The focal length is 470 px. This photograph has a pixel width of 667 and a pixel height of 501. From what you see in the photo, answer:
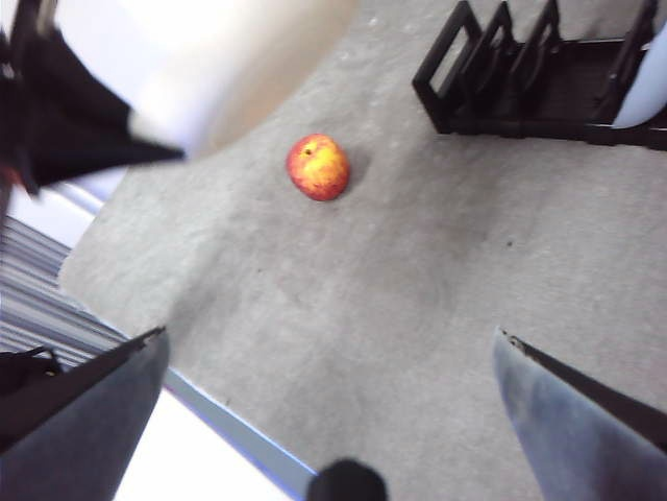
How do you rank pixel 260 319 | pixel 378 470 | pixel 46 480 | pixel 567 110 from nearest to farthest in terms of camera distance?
pixel 46 480, pixel 378 470, pixel 567 110, pixel 260 319

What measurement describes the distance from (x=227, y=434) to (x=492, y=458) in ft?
0.875

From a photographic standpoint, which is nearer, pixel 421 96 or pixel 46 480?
pixel 46 480

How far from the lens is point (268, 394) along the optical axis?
0.479 metres

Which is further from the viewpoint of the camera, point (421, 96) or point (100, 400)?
point (421, 96)

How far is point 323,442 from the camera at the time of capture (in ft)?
1.385

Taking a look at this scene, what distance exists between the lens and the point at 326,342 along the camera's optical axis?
1.550 ft

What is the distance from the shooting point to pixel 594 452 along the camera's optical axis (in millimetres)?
92

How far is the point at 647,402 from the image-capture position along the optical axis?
12.42 inches

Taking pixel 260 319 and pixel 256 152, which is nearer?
pixel 260 319

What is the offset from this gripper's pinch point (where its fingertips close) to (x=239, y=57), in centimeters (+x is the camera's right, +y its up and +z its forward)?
(-4.6, 11.2, 7.8)

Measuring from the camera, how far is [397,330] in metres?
0.438

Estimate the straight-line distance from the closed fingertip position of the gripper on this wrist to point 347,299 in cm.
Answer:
35.3

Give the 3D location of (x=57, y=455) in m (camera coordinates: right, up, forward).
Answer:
(-0.050, -0.036, 0.083)

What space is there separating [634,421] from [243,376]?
0.463 m

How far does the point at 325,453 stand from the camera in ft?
1.366

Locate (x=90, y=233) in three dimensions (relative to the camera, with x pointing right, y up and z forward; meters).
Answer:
(-0.460, 0.029, 0.864)

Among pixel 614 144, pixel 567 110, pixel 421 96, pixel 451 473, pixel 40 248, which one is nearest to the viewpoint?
pixel 451 473

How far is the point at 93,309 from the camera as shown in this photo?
0.731 meters

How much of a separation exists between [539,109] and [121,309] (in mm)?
609

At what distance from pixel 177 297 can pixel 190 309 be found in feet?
0.121

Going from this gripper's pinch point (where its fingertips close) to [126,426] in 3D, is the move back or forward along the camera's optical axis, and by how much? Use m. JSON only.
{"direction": "back", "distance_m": 0.028}

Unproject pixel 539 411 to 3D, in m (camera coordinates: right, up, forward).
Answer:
(0.046, -0.038, 0.110)

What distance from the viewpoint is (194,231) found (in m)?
0.693

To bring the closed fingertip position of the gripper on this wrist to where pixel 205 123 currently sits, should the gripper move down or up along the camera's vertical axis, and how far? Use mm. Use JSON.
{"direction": "up", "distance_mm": 87}

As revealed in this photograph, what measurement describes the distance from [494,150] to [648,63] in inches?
7.41

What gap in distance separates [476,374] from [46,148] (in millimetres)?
330
